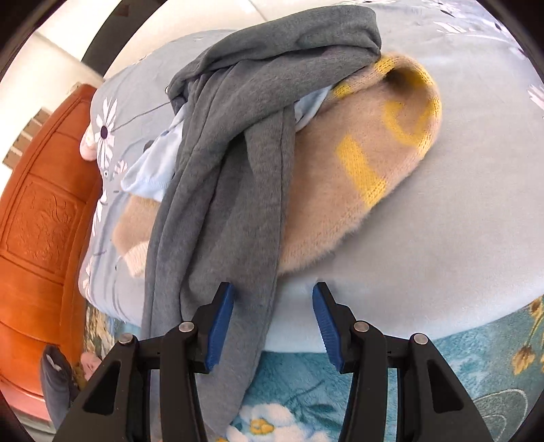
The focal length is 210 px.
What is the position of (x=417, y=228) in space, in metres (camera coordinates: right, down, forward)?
(0.088, -0.003, 0.104)

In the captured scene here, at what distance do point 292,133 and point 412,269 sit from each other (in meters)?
0.111

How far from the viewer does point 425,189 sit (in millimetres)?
106

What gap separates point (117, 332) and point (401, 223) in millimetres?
560

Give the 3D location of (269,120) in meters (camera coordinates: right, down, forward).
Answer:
(-0.001, -0.073, 0.122)

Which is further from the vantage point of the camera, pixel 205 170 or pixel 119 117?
pixel 119 117

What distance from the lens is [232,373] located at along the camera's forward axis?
0.138m

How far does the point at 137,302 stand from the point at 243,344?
202 millimetres

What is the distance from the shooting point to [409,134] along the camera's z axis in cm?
10.6

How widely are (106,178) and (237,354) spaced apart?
0.745m

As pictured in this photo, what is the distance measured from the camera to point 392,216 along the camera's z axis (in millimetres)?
114

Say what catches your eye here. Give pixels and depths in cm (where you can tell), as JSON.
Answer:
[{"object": "teal blanket", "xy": [476, 367]}, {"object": "beige sweater", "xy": [357, 190], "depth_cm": 11.3}]

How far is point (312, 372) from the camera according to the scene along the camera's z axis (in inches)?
5.65

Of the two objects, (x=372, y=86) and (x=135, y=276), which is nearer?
(x=372, y=86)

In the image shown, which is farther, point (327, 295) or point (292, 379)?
point (292, 379)

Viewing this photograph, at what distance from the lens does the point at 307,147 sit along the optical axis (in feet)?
0.459

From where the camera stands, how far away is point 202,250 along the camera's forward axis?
14.3 centimetres

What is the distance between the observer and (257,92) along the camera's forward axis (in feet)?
0.377
